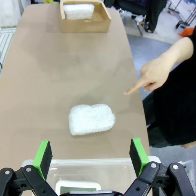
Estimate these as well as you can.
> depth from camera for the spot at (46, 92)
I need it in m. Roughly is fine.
0.54 meters
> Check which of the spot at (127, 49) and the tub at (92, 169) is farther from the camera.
The spot at (127, 49)
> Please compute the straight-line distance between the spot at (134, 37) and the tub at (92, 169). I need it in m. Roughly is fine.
2.15 meters
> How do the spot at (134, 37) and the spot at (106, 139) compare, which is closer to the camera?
The spot at (106, 139)
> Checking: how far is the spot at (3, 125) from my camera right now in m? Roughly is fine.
0.45 meters
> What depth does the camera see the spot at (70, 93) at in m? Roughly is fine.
0.56 meters
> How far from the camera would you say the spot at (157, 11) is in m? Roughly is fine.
1.89 meters
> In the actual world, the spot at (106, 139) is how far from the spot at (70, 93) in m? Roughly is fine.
0.22 meters
